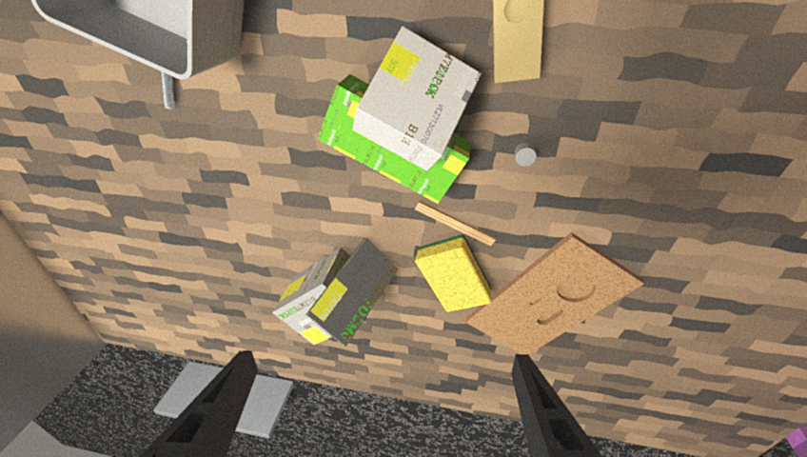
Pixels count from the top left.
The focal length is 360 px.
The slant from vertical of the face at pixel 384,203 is 90°.
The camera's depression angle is 52°.
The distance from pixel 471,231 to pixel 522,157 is 110 millimeters.
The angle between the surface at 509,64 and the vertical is 90°.
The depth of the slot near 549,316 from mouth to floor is 8 millimeters.
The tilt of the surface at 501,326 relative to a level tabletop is 0°.
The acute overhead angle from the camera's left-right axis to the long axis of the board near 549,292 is 59°.
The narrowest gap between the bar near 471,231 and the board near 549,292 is 58 millimeters.
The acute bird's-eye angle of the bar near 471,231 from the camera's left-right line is 24°.
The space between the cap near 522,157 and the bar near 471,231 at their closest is 97 millimeters.
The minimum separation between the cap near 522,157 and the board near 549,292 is 105 millimeters.
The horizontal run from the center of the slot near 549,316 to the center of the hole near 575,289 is 57 millimeters.
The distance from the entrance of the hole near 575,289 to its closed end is 7 millimeters.
